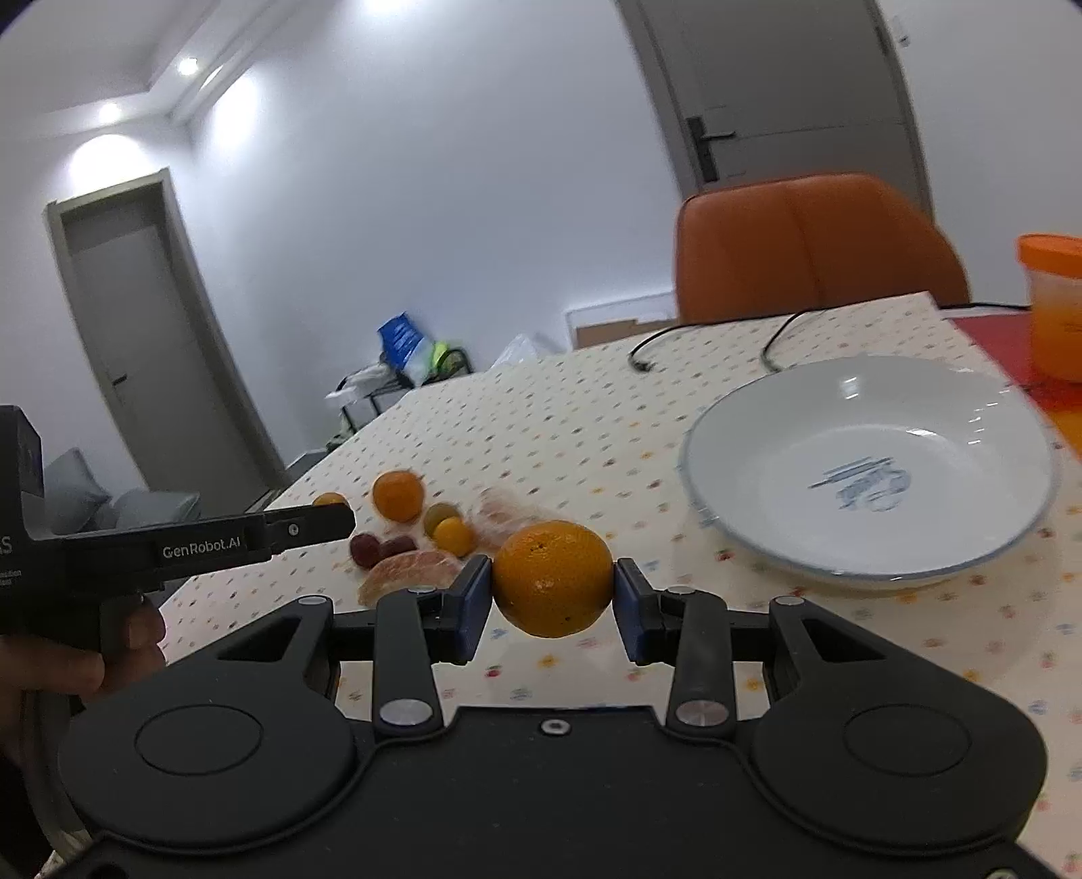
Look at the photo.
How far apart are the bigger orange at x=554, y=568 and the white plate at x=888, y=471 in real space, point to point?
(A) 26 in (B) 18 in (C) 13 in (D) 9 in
D
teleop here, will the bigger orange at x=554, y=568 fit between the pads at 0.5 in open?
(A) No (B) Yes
A
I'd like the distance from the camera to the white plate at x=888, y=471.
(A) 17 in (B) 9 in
B
